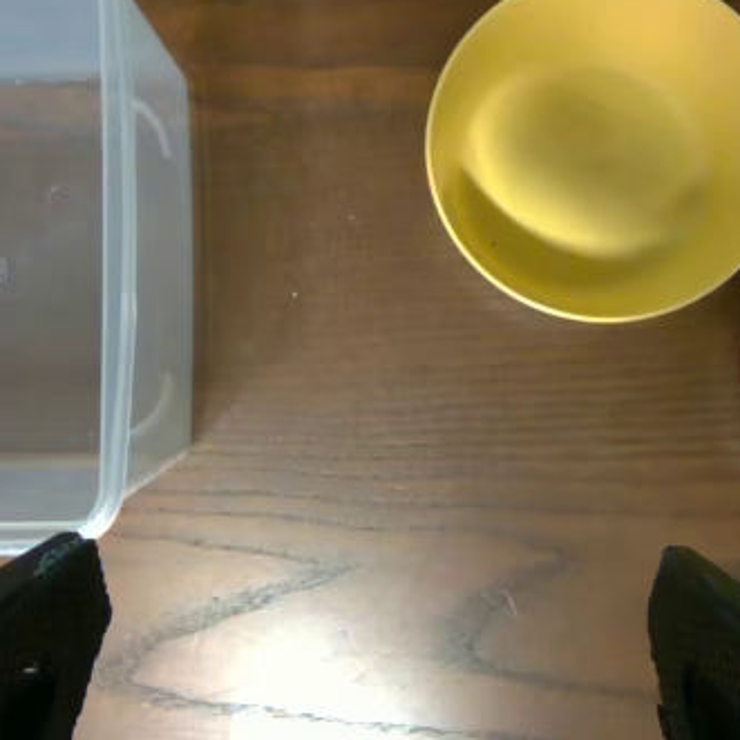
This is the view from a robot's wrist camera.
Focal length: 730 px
> Is the yellow bowl near 609,117 currently left of the gripper?
No.
> Does 12 centimeters of forward motion overshoot the yellow bowl near 609,117, in terms of where the gripper's fingertips end up?
No.
> With this view, which vertical direction should the gripper go to line up with the yellow bowl near 609,117?
Up.
